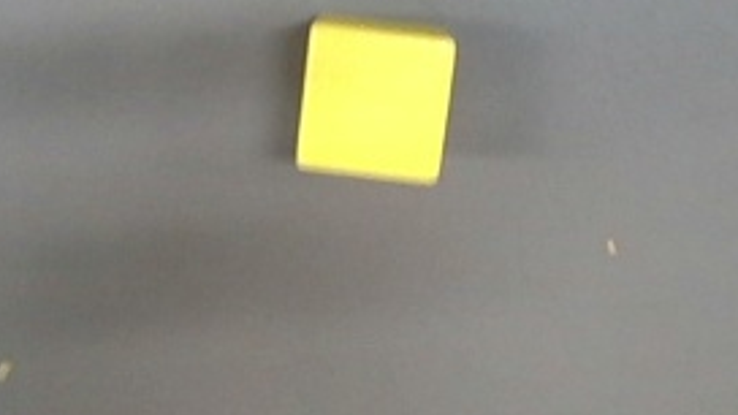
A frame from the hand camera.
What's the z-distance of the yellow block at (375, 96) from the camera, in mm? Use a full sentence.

The yellow block at (375, 96) lies at roughly 360 mm from the camera.

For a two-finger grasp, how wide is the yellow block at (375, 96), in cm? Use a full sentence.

To grasp the yellow block at (375, 96), the gripper must open about 4.9 cm.

